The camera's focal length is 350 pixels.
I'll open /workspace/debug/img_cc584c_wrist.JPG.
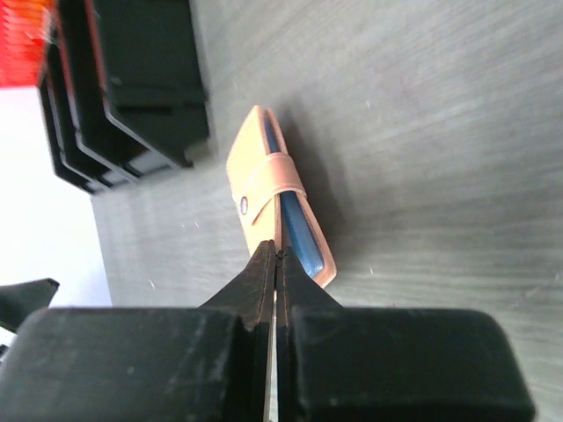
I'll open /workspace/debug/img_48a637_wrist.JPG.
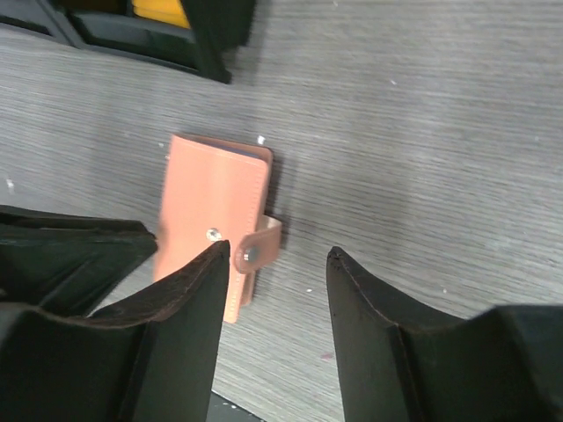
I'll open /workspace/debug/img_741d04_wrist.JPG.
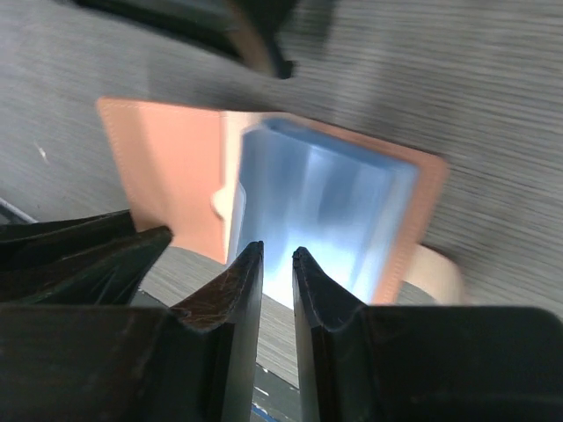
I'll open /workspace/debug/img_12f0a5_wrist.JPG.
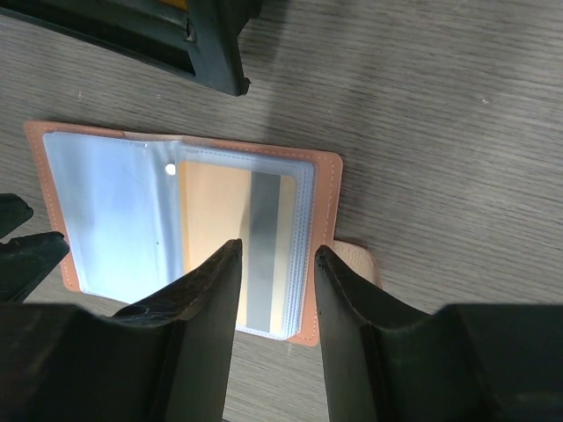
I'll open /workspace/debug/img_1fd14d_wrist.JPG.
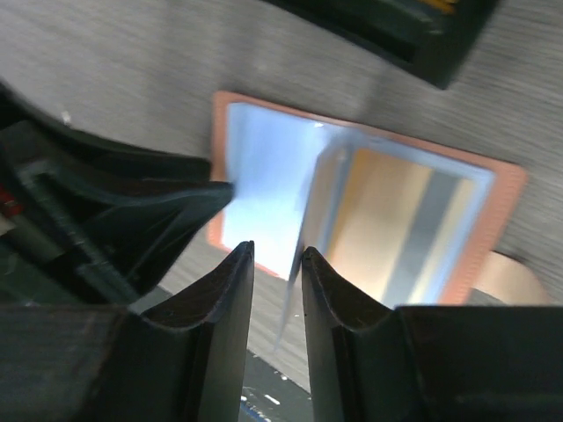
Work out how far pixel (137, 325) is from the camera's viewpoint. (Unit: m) 0.04 m
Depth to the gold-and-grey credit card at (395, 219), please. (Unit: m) 0.17 m
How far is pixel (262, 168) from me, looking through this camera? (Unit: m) 0.20 m
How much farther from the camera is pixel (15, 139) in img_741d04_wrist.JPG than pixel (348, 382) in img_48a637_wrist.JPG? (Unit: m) 0.22 m
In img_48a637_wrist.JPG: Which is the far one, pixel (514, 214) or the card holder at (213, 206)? The card holder at (213, 206)
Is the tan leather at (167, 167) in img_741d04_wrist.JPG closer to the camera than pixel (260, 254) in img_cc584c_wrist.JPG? No
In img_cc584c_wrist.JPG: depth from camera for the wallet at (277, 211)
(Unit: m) 0.15 m
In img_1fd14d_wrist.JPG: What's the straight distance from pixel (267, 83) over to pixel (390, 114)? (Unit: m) 0.07 m
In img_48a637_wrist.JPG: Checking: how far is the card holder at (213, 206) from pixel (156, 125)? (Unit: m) 0.08 m
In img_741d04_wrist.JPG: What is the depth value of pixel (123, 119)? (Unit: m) 0.17 m
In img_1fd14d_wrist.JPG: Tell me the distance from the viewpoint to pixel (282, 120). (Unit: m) 0.18 m
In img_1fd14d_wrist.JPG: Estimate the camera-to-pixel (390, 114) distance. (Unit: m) 0.16 m
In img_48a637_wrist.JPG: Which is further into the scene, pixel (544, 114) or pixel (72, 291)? Pixel (72, 291)
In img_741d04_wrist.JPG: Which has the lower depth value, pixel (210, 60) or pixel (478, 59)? Pixel (478, 59)
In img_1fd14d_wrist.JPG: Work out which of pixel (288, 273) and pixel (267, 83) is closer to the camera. Pixel (267, 83)
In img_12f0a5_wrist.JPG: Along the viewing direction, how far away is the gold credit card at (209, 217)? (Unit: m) 0.16 m
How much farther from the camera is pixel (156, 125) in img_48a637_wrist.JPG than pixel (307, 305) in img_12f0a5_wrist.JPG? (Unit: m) 0.07 m
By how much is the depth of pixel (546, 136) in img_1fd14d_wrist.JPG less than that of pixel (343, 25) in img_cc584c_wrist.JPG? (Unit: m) 0.03 m
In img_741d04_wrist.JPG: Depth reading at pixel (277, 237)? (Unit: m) 0.17 m
